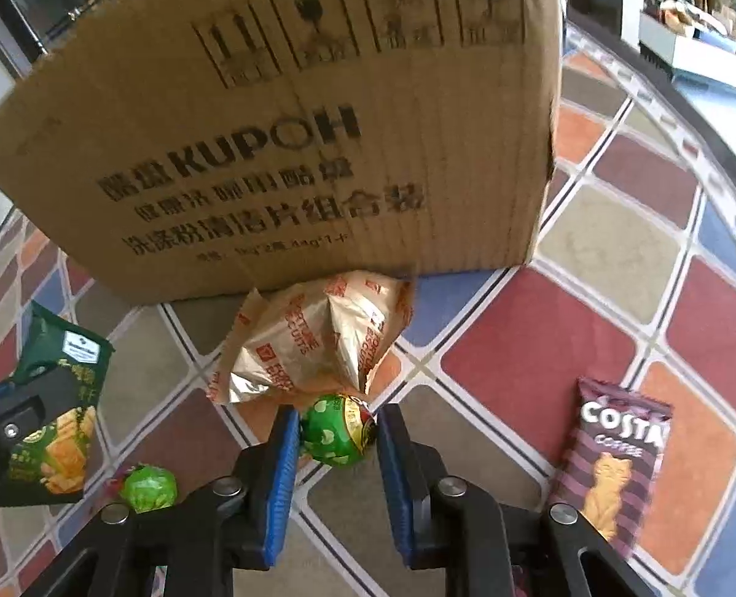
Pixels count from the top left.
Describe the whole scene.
A large cardboard box printed with KUPOH and Chinese text stands on a surface patterned with colourful tiles. In front of it are a crumpled gold wrapper, two green foil-wrapped candies, a green snack packet on the left and a Costa Coffee packet on the right. Black gripper jaws with blue inner faces reach in from the bottom, on either side of one candy.

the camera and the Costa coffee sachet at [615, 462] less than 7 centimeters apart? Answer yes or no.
No.

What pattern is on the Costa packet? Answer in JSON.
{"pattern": "stripes"}

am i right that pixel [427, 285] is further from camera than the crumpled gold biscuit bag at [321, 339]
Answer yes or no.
Yes.

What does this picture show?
A gripper with blue-lined fingers is at a green foil-wrapped candy on a tile-patterned surface, with snack packets and a cardboard box around it.

